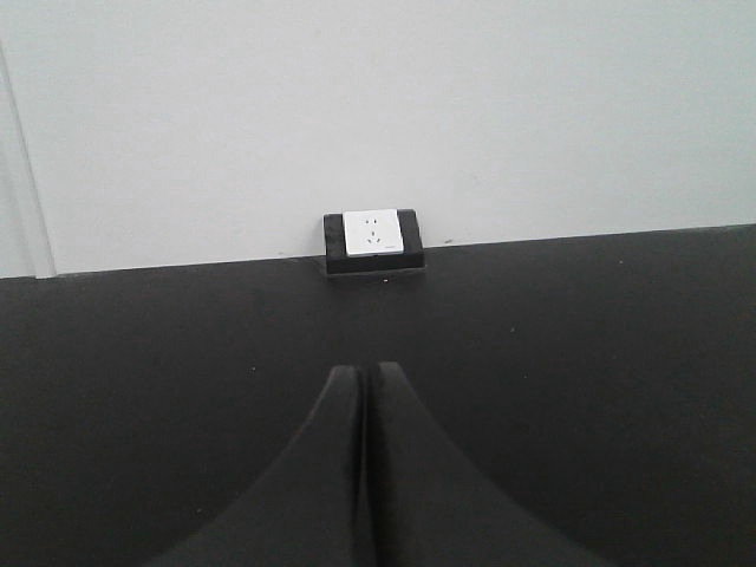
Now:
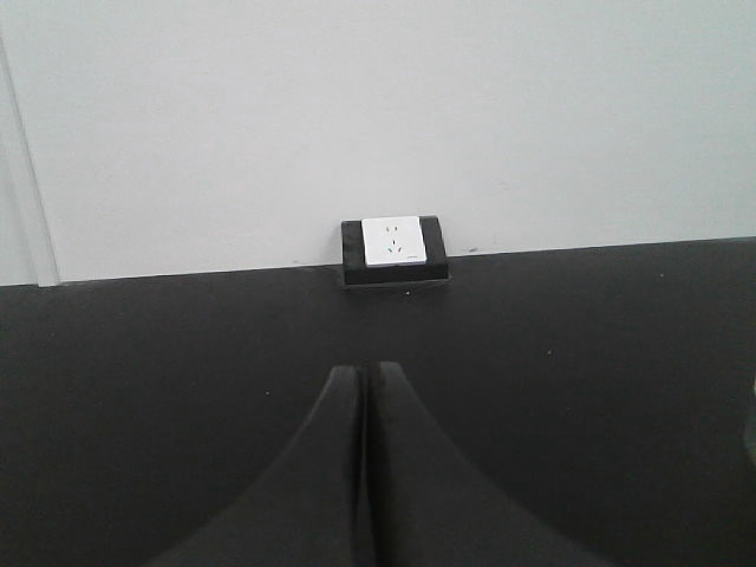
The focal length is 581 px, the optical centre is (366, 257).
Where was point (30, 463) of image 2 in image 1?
[39, 431]
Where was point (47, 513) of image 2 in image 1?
[58, 471]
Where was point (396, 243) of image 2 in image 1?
[375, 235]
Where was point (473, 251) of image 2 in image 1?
[447, 242]
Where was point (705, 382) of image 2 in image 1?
[650, 352]
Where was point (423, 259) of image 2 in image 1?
[400, 249]
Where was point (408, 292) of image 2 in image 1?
[386, 279]
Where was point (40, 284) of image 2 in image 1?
[38, 276]
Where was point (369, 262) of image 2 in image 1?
[350, 253]
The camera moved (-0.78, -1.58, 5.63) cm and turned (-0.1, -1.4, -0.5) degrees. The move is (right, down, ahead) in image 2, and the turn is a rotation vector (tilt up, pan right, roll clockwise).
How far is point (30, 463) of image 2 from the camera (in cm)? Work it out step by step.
Same point in image 1: (39, 431)
Lens distortion: small
Without the rotation = (39, 431) rotated by (0.1, 1.4, 0.5) degrees = (56, 425)
Parallax in y = 425 − 463 = -38 px
Pixels from centre = 425 − 257 = 168 px
Depth = (focal length × move down − pixels from centre × move ahead) / parallax = (581 × (-1.58) − 168 × 5.63) / (-38) = (-917.98 − 945.84) / (-38) = -1863.82 / (-38) = 49.0 cm
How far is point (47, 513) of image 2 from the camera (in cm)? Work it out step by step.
Same point in image 1: (58, 471)
Lens distortion: small
Without the rotation = (58, 471) rotated by (0.1, 1.4, 0.5) degrees = (74, 465)
Parallax in y = 465 − 513 = -48 px
Pixels from centre = 465 − 257 = 208 px
Depth = (focal length × move down − pixels from centre × move ahead) / parallax = (581 × (-1.58) − 208 × 5.63) / (-48) = (-917.98 − 1171.04) / (-48) = -2089.02 / (-48) = 43.5 cm
